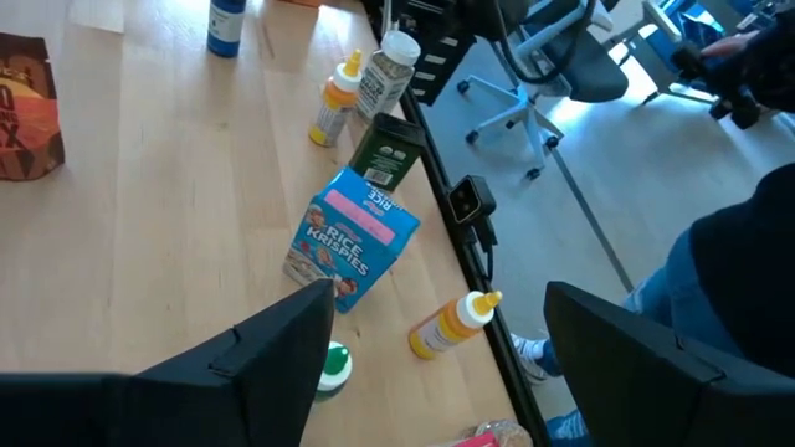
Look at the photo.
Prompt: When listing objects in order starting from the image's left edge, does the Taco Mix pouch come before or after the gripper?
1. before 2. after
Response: 1

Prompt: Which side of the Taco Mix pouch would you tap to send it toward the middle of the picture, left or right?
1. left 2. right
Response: 1

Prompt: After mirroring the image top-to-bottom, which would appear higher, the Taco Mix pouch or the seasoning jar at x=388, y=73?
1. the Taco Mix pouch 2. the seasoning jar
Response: 1

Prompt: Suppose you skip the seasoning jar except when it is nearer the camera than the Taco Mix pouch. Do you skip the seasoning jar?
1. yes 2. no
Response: 1

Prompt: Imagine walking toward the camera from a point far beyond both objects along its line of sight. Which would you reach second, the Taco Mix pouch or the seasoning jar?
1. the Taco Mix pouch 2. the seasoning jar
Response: 1

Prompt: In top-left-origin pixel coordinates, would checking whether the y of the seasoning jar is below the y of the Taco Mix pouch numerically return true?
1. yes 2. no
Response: 1

